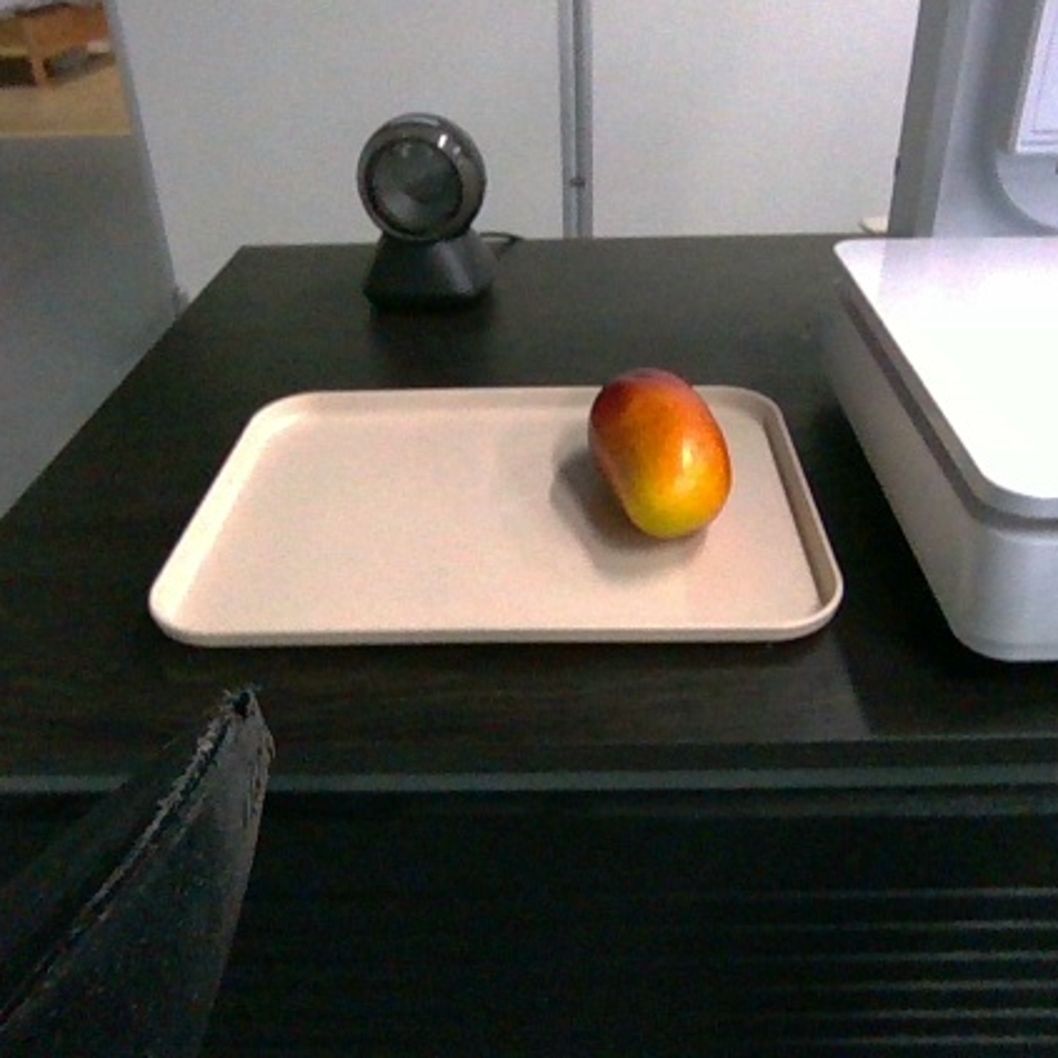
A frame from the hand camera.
- From the camera's view, the space between the round scanner and the mango lies on which side of the round scanner, right or left? Answer in JSON.
- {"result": "right"}
- If something moved straight from the lens to each object at the same pace, which trip, to the round scanner or the mango, would be quicker? Answer in JSON.
- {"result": "the mango"}
- Which side of the frame, left or right, would you cut away to lose the round scanner while keeping the mango? Answer in JSON.
- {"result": "left"}
- Were the two exactly the same model, which would appear tinier in this gripper's view, the mango or the round scanner? Answer in JSON.
- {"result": "the round scanner"}
